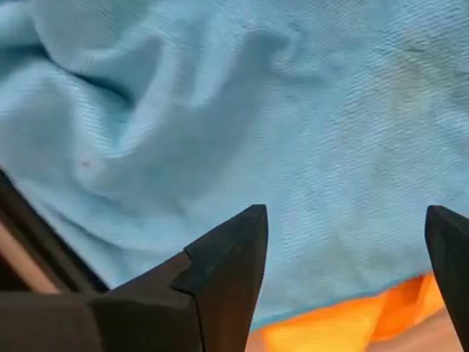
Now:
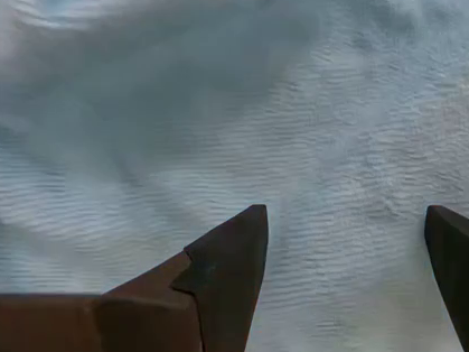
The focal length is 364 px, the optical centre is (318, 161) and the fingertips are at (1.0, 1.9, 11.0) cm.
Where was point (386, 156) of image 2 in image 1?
[314, 171]
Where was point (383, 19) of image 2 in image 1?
[296, 83]
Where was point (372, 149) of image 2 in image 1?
[305, 169]
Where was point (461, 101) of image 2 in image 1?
[349, 130]
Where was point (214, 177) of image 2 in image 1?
[225, 204]
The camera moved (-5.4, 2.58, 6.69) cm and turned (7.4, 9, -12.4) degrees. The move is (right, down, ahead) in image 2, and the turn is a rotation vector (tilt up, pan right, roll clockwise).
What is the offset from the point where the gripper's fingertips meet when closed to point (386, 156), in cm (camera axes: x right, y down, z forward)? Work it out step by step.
In image 1: (314, 171)
Lens distortion: small
Without the rotation = (314, 171) rotated by (-7.4, -9, 12.4) degrees = (249, 211)
Shift in x = 249 - 386 = -137 px
Pixels from centre = 249 - 318 = -69 px
Depth = (focal length × move right - pixels from centre × move ahead) / shift = (364 × (-5.4) - (-69) × 6.69) / (-137) = (-1965.6 - (-461.61)) / (-137) = -1503.99 / (-137) = 11.0 cm
Right of the camera = (x - centre x) × depth / focal length = (386 - 318) × 11.0 / 364 = 2.1 cm
Down from the camera = (y - centre y) × depth / focal length = (156 - 161) × 11.0 / 364 = -0.2 cm
From the fingertips = (right, down, depth) - fingertips = (2.1, -0.2, 11.0) - (1.0, 1.9, 11.0) = (1.1, -2.1, 0.0) cm
Between the fingers? no
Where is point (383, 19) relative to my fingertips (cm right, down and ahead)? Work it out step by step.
In image 1: (296, 83)
Lens distortion: small
Without the rotation = (296, 83) rotated by (-7.4, -9, 12.4) degrees = (251, 121)
Shift in x = 251 - 383 = -132 px
Pixels from centre = 251 - 318 = -67 px
Depth = (focal length × move right - pixels from centre × move ahead) / shift = (364 × (-5.4) - (-67) × 6.69) / (-132) = (-1965.6 - (-448.23)) / (-132) = -1517.37 / (-132) = 11.5 cm
Right of the camera = (x - centre x) × depth / focal length = (383 - 318) × 11.5 / 364 = 2.1 cm
Down from the camera = (y - centre y) × depth / focal length = (19 - 161) × 11.5 / 364 = -4.5 cm
From the fingertips = (right, down, depth) - fingertips = (2.1, -4.5, 11.5) - (1.0, 1.9, 11.0) = (1.1, -6.4, 0.5) cm
Between the fingers? no
